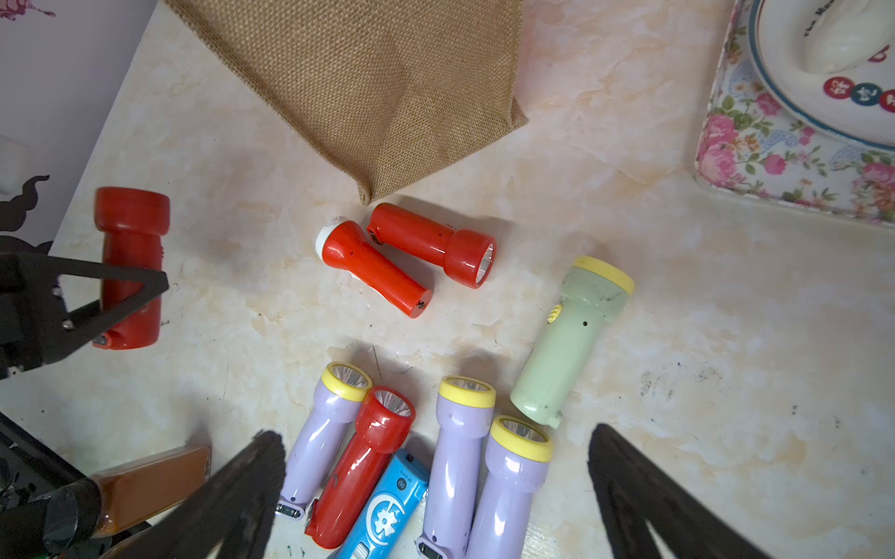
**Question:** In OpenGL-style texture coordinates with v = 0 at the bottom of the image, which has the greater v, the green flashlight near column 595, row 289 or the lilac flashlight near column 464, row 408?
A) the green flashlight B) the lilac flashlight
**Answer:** A) the green flashlight

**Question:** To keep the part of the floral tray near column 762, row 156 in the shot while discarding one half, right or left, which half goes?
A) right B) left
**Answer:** B) left

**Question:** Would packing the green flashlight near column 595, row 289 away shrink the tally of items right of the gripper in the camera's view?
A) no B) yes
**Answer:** B) yes

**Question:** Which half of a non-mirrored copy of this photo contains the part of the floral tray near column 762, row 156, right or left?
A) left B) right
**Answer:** B) right

